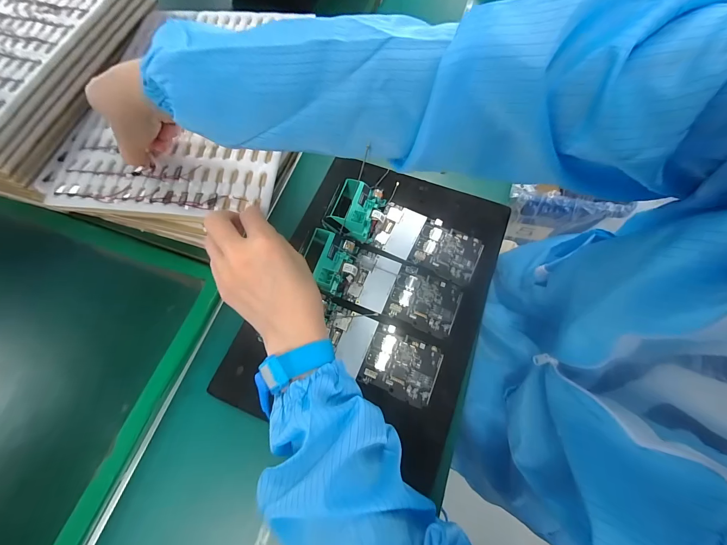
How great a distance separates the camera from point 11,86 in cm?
33.4

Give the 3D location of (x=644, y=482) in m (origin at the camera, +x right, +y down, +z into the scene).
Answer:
(0.163, 0.122, 0.184)

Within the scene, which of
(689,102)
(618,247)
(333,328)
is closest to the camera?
(689,102)

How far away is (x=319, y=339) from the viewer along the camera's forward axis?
260 mm

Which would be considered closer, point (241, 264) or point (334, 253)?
point (241, 264)

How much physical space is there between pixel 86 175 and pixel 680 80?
0.486m

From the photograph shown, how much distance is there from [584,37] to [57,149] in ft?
1.716

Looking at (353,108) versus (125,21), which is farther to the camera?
(125,21)

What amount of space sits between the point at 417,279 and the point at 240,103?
24.9cm

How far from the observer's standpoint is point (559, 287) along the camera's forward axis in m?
0.330

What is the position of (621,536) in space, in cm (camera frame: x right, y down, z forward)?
(13.5, 13.9, 16.6)

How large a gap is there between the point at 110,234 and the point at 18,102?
0.502 feet

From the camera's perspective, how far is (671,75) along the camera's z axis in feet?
0.487

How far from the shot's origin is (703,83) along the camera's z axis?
14.3 centimetres

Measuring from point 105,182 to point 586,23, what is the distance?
42.5cm

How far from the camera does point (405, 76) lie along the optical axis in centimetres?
19.4

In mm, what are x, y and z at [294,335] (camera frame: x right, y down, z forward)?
(-55, 51, 255)

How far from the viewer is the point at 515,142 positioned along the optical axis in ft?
0.654

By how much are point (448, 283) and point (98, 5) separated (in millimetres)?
535

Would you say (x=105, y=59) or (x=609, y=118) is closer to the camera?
(x=609, y=118)

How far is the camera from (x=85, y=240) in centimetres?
40.5

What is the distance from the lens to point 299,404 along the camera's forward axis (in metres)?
0.217

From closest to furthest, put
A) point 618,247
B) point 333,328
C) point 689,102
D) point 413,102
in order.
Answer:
point 689,102 → point 413,102 → point 618,247 → point 333,328
